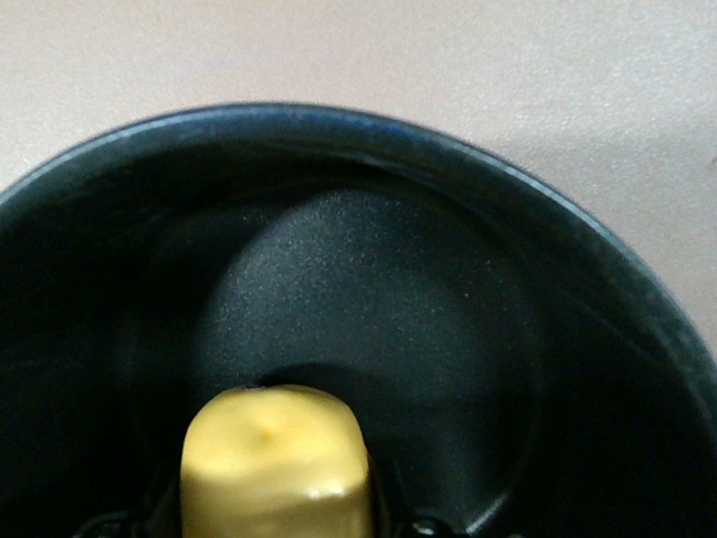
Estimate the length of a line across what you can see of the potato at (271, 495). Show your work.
Physical span ≈ 5.4 cm
Edge pixels: (180, 495), (371, 495)
Span in the image = 371 − 180 = 191 px
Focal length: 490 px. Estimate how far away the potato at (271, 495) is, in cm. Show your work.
Distance from the camera = focal length × physical span / span in the image = 490 × 5.4 / 191 = 13.9 cm
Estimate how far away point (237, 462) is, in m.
0.136
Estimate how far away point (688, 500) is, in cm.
9.3
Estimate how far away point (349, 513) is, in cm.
13.3
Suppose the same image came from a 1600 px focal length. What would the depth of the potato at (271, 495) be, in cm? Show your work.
Distance from the camera = focal length × physical span / span in the image = 1600 × 5.4 / 191 = 45.2 cm
